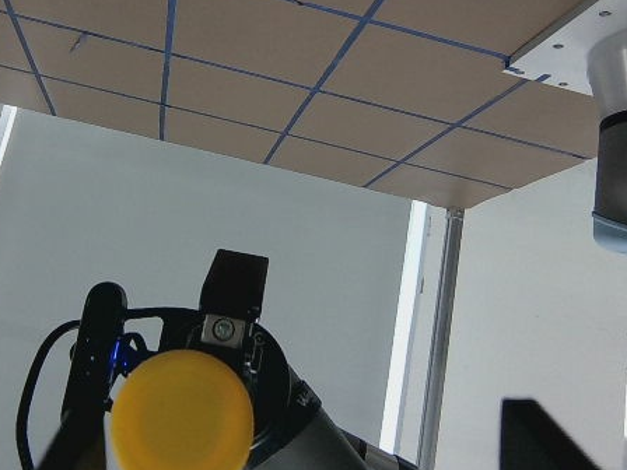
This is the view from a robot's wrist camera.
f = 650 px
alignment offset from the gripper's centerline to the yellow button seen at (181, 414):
left 0.035 metres, down 0.025 metres
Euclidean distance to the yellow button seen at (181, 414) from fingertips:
0.069 metres
